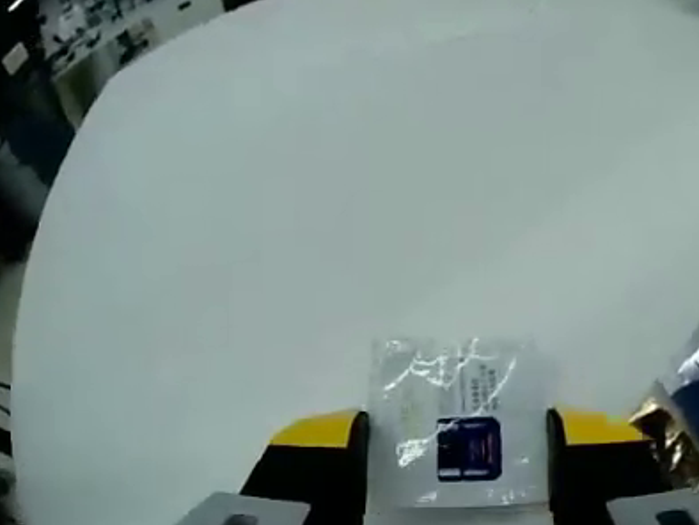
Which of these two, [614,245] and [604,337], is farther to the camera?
[614,245]

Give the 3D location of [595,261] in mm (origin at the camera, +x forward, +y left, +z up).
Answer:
(157, -120, 0)

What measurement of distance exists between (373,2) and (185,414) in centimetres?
57.4

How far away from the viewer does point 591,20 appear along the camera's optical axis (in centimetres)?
34.4

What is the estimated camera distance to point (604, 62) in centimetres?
26.8

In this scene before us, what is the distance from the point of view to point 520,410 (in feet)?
0.356

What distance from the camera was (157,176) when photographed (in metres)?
0.298

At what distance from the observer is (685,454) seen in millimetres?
92

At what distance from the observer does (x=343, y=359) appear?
0.537 feet

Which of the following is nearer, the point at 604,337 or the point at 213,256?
the point at 604,337

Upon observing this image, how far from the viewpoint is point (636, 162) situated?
187mm

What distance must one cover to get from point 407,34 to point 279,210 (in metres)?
0.277

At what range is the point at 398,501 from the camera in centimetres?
10.6

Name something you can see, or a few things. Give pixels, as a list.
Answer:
- clear sachet (449,423)

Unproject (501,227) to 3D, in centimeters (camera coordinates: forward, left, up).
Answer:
(18.3, -7.8, 1.8)

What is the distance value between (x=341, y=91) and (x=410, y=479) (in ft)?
0.969

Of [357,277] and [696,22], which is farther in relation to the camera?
[696,22]

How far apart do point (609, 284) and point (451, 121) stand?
0.157m
